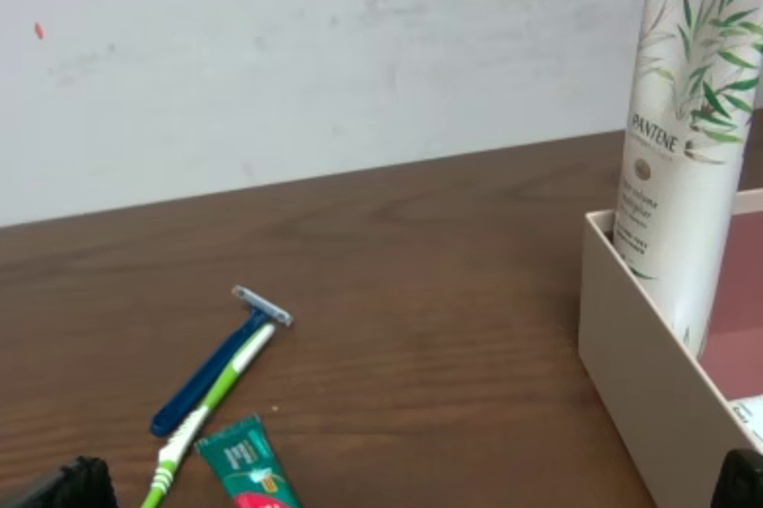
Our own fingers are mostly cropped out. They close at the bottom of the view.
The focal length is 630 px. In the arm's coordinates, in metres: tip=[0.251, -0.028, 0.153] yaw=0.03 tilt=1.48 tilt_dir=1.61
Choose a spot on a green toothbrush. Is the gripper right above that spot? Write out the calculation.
Green toothbrush: at (175, 446)
Spot straight below the gripper: below the image
Gap right in the image ~ -0.127 m
Gap up in the image ~ 0.162 m
Image right, in the arm's axes = (cos(yaw), sin(yaw)) = (cos(0.03), sin(0.03)) = (1.000, 0.030)
Image up, in the arm's axes = (-sin(yaw), cos(yaw)) = (-0.030, 1.000)
Move = gap right * image right + gap up * image up = -0.127 * (1.000, 0.030) + 0.162 * (-0.030, 1.000) = (-0.132, 0.158) m
Goal = tip + move = (0.251, -0.028) + (-0.132, 0.158) = (0.119, 0.130) m
Length of the move = sqrt((-0.132)**2 + 0.158**2) = 0.206 m
Lined up (within 0.02 m)? 0.206 >= 0.02, so no
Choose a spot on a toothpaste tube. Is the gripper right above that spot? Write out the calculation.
Toothpaste tube: at (235, 452)
Spot straight below the gripper: below the image
Gap right in the image ~ -0.094 m
Gap up in the image ~ 0.155 m
Image right, in the arm's axes = (cos(yaw), sin(yaw)) = (cos(0.03), sin(0.03)) = (1.000, 0.030)
Image up, in the arm's axes = (-sin(yaw), cos(yaw)) = (-0.030, 1.000)
Move = gap right * image right + gap up * image up = -0.094 * (1.000, 0.030) + 0.155 * (-0.030, 1.000) = (-0.099, 0.152) m
Goal = tip + move = (0.251, -0.028) + (-0.099, 0.152) = (0.152, 0.124) m
Length of the move = sqrt((-0.099)**2 + 0.152**2) = 0.181 m
Lined up (within 0.02 m)? 0.181 >= 0.02, so no
